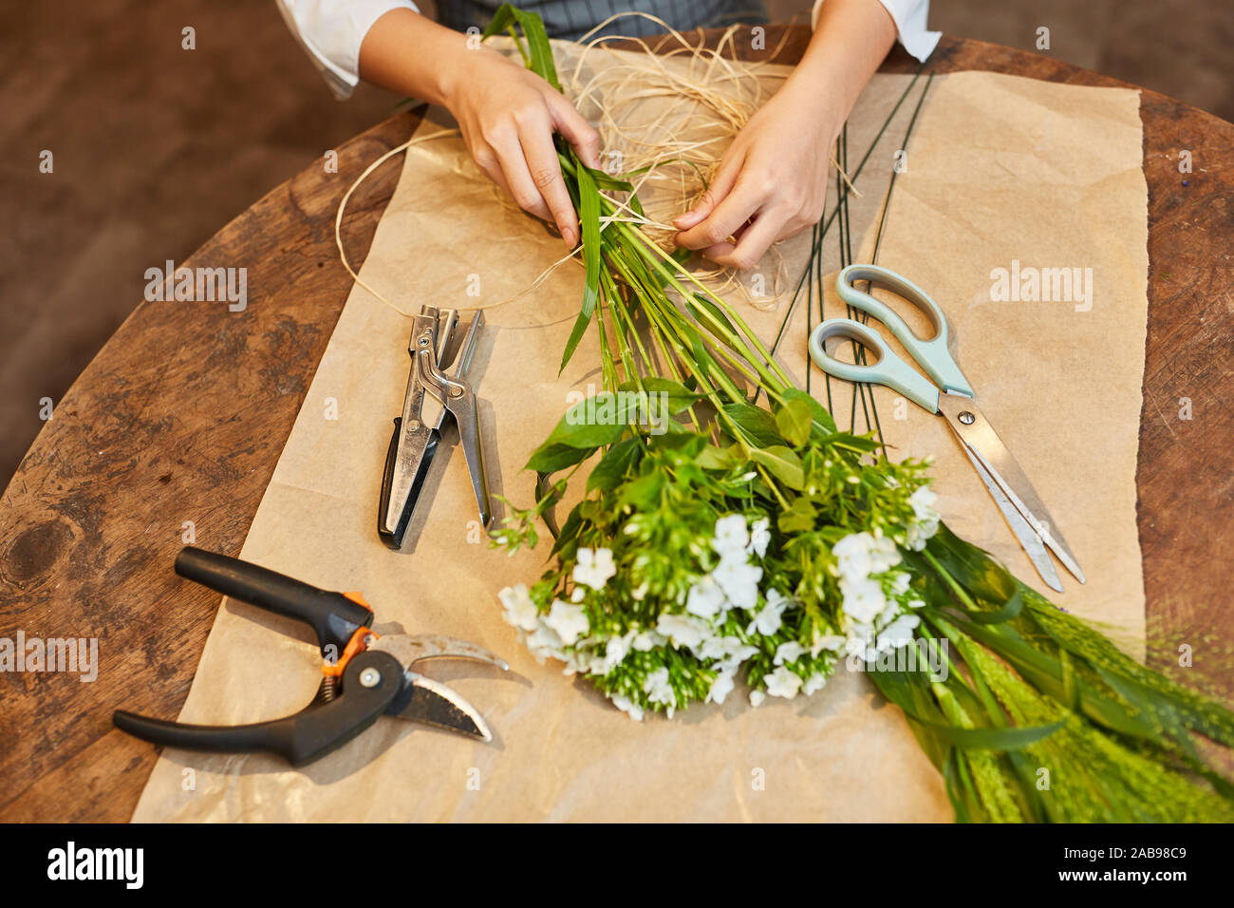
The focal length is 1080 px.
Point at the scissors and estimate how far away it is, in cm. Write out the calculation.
Location: (943, 403)
Opposite edges: (839, 274), (1081, 580)
Apparent size = sqrt((1081 - 839)^2 + (580 - 274)^2) = 390 px
Actual size: about 20.9 cm
Depth = focal length * actual size / apparent size = 1080 * 20.9 / 390 = 57.9 cm
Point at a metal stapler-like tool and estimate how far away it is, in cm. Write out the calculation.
Location: (427, 419)
Opposite edges: (400, 547), (455, 311)
Apparent size = sqrt((455 - 400)^2 + (547 - 311)^2) = 242 px
Actual size: about 13.3 cm
Depth = focal length * actual size / apparent size = 1080 * 13.3 / 242 = 59.4 cm
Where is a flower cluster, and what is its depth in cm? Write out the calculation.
Location: (675, 625)
Opposite edges: (505, 617), (840, 640)
Apparent size = sqrt((840 - 505)^2 + (640 - 617)^2) = 336 px
Actual size: about 14.8 cm
Depth = focal length * actual size / apparent size = 1080 * 14.8 / 336 = 47.6 cm
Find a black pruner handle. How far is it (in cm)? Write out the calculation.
Location: (290, 729)
Opposite edges: (120, 729), (396, 694)
Apparent size = sqrt((396 - 120)^2 + (729 - 694)^2) = 278 px
Actual size: about 13.0 cm
Depth = focal length * actual size / apparent size = 1080 * 13.0 / 278 = 50.5 cm
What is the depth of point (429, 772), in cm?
51.0
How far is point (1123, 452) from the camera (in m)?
0.560
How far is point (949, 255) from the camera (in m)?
0.631
